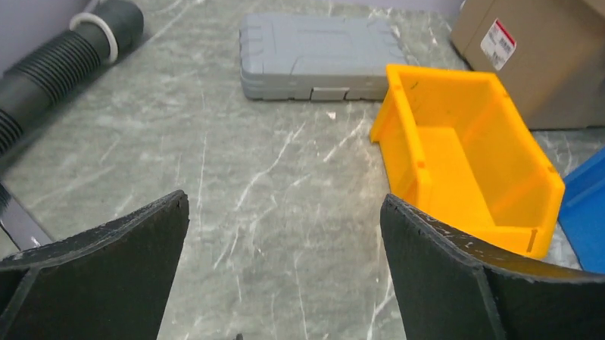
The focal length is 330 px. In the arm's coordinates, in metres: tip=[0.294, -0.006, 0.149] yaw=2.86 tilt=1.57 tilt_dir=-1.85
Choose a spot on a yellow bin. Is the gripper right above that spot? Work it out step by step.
Yellow bin: pixel (463, 151)
Where the gripper would land: (268, 293)
Offset right in the image ≈ 0.211 m
Offset up in the image ≈ 0.163 m
Image right, in the arm's axes = (cos(yaw), sin(yaw)) = (cos(2.86), sin(2.86)) = (-0.961, 0.278)
Image up, in the arm's axes = (-sin(yaw), cos(yaw)) = (-0.278, -0.961)
Move = offset right × image right + offset up × image up = 0.211 × (-0.961, 0.278) + 0.163 × (-0.278, -0.961) = (-0.248, -0.098) m
Target = tip + move = (0.294, -0.006) + (-0.248, -0.098) = (0.046, -0.104) m
Distance to move = √((-0.248)² + (-0.098)²) = 0.267 m
Lined up (within 0.02 m)? 0.267 ≥ 0.02, so no
